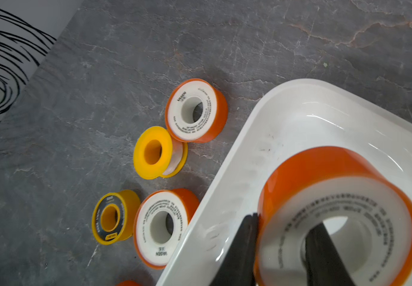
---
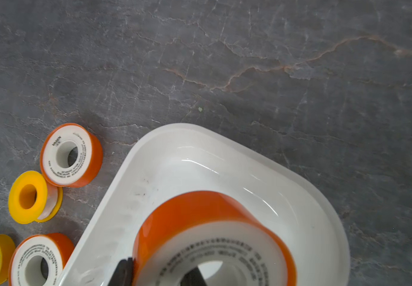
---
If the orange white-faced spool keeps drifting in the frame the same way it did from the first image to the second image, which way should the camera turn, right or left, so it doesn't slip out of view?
left
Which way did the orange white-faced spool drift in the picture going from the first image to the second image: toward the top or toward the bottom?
toward the bottom
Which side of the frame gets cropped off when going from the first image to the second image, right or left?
left
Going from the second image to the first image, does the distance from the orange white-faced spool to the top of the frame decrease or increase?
decrease
